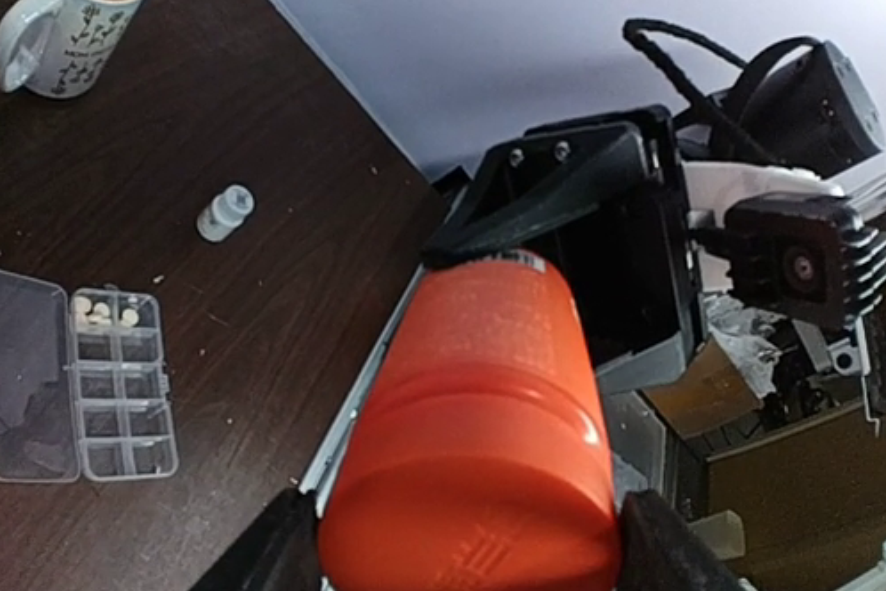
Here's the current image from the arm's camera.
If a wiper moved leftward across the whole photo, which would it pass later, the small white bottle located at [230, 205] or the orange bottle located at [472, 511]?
the small white bottle
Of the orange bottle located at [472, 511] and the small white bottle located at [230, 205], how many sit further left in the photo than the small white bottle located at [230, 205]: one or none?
none
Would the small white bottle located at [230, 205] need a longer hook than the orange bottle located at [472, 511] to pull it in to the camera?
yes
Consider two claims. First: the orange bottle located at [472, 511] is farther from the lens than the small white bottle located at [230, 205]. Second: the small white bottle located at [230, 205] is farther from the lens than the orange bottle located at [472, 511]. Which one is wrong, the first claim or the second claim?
the first claim
